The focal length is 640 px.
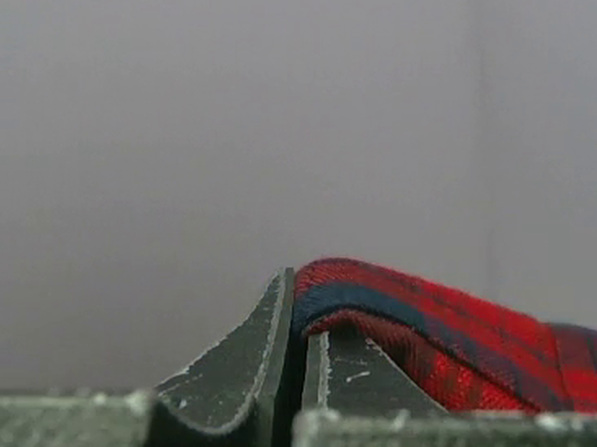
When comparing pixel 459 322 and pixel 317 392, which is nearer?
pixel 317 392

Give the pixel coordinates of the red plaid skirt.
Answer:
[503, 362]

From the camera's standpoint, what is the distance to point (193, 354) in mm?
433

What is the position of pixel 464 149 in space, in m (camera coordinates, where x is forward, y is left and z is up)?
(0.594, -0.157, 0.070)

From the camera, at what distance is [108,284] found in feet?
1.23

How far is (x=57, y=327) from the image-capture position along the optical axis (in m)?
0.36

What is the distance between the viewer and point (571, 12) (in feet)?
1.64

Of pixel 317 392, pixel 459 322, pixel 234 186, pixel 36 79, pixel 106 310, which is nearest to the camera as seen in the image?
pixel 317 392

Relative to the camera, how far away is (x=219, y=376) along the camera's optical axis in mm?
87

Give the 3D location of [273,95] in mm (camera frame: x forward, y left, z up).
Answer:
(419, 16, 84)

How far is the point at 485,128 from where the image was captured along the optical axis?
609mm

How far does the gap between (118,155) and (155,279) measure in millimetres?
83

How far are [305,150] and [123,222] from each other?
0.14 meters

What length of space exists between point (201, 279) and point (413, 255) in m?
0.23

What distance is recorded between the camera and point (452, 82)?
551 millimetres

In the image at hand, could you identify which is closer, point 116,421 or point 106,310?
point 116,421

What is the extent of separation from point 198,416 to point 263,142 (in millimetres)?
362

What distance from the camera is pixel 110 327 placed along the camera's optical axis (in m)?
0.38
